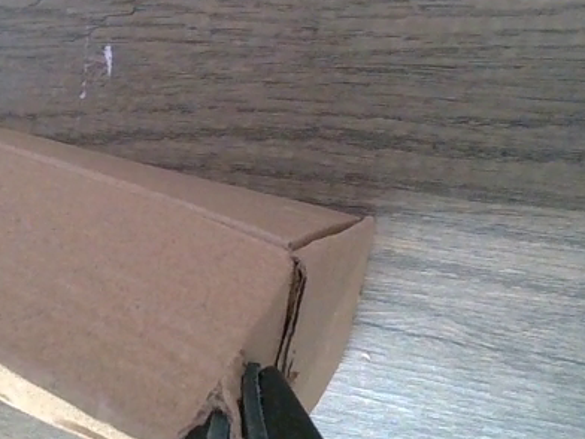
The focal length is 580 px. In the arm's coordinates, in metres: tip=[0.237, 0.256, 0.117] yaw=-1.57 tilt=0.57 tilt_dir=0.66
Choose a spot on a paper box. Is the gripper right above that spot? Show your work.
Paper box: pixel (102, 290)
Going straight down, the gripper lands at: (349, 301)
Offset right in the picture ≈ -0.019 m
Offset up in the picture ≈ 0.018 m
Picture right, in the arm's axes = (cos(yaw), sin(yaw)) = (cos(-1.57), sin(-1.57)) = (0.001, -1.000)
Picture up, in the arm's axes = (-sin(yaw), cos(yaw)) = (1.000, 0.001)
Move = offset right × picture right + offset up × picture up = -0.019 × (0.001, -1.000) + 0.018 × (1.000, 0.001) = (0.018, 0.019) m
Target = tip + move = (0.237, 0.256) + (0.018, 0.019) = (0.255, 0.275) m
Length of the move = √(0.018² + 0.019²) = 0.026 m
Lined up (within 0.02 m)? 0.026 ≥ 0.02, so no
